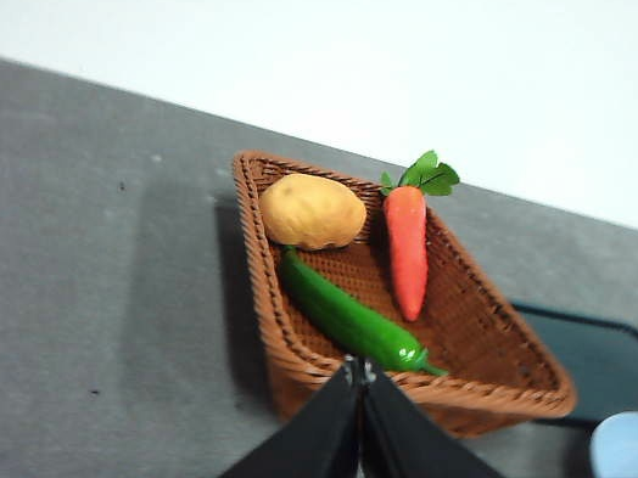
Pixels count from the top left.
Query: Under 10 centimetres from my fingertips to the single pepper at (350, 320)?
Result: No
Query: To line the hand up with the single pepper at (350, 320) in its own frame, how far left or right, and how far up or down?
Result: 0.6 centimetres to the left, 8.5 centimetres down
